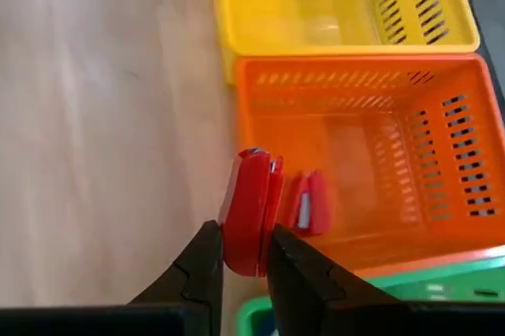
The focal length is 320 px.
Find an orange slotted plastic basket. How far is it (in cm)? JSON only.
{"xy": [384, 121], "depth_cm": 23.1}
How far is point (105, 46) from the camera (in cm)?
20.3
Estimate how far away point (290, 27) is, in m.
0.231
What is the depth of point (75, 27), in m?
0.202
